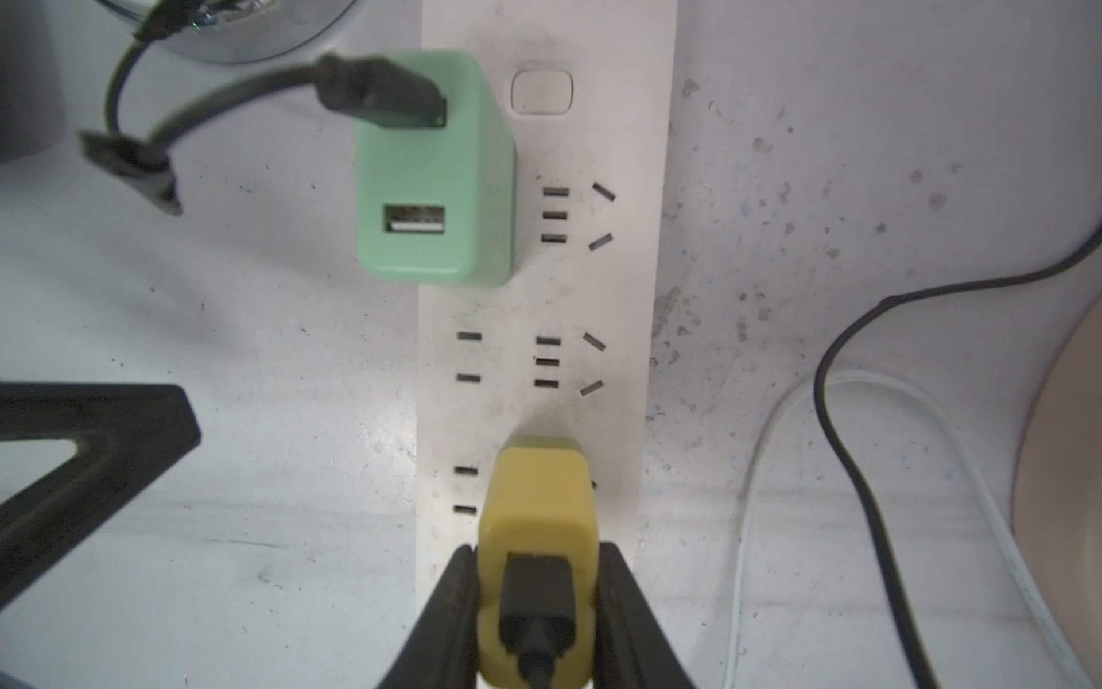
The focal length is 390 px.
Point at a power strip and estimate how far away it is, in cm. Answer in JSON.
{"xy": [534, 350], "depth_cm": 12.2}
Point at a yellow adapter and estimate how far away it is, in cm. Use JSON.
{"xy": [537, 510], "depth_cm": 7.8}
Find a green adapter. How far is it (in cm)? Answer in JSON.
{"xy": [438, 175], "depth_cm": 7.9}
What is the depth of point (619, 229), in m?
0.12
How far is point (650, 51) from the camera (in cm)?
11.2
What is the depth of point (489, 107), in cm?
8.5
